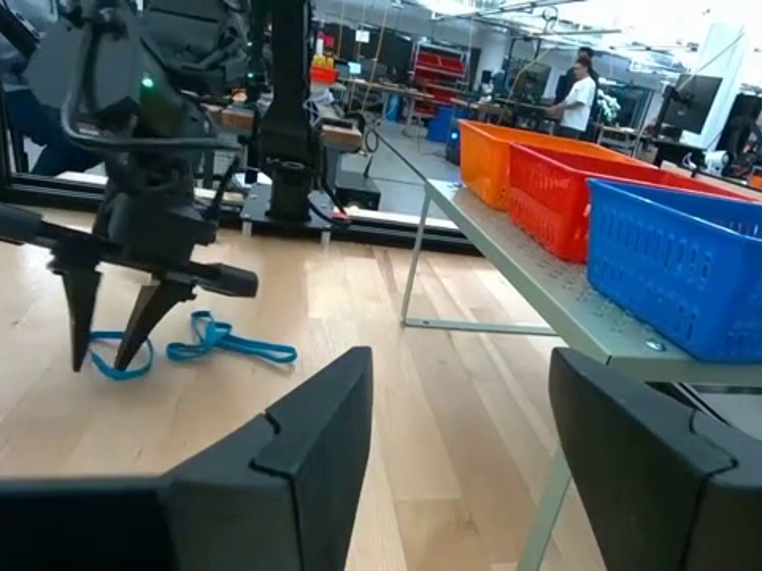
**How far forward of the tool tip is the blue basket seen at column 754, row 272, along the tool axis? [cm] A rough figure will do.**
9 centimetres from the fingertips.

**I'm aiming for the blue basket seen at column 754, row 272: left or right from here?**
Right, as far as I can tell.

